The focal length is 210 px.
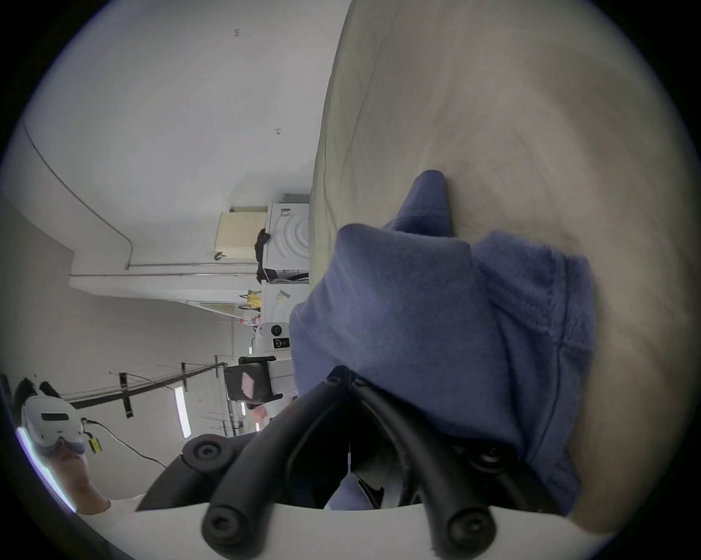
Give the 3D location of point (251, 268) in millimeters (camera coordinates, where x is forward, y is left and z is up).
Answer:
(2333, 1205, 144)

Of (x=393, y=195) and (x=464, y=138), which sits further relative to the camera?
(x=393, y=195)

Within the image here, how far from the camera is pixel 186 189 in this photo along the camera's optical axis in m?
1.277

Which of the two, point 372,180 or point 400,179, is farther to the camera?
point 372,180

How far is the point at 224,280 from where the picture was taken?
223.2cm

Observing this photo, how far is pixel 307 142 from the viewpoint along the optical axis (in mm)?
1099

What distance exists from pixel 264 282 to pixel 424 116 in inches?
54.86

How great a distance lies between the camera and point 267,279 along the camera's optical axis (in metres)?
1.422

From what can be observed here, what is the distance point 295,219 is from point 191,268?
5.839 feet

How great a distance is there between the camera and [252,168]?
1258 mm

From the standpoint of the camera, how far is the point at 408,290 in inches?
2.63

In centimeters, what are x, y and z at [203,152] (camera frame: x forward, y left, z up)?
(99.2, 99.3, 86.7)

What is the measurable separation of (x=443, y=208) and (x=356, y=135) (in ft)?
0.651

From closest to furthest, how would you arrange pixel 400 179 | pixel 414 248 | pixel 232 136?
1. pixel 414 248
2. pixel 400 179
3. pixel 232 136

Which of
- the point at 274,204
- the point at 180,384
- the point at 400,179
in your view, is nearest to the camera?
the point at 400,179

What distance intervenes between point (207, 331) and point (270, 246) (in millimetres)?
2871

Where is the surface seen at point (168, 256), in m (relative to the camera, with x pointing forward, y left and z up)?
(2.085, 2.467, 0.328)

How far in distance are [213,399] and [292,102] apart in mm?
4252

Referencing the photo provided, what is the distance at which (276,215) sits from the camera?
1.471m

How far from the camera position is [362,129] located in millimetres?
189

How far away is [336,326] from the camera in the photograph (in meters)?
0.097

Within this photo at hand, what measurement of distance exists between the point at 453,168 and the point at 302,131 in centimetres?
130.4
